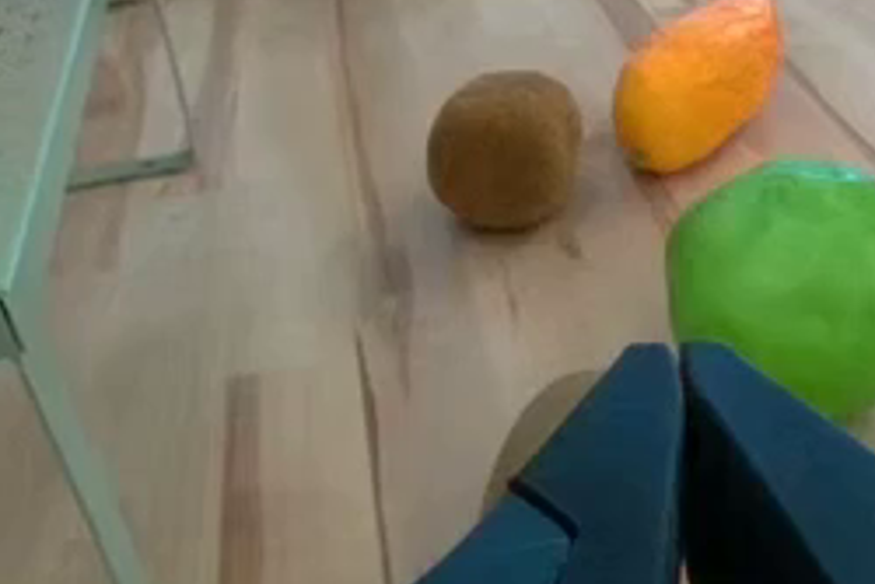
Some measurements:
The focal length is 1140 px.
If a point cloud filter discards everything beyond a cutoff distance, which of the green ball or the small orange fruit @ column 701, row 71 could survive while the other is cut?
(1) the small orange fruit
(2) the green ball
(2)
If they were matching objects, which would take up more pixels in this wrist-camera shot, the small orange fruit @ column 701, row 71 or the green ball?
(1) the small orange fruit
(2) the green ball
(2)
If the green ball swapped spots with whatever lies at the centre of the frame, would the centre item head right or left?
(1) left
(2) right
(2)
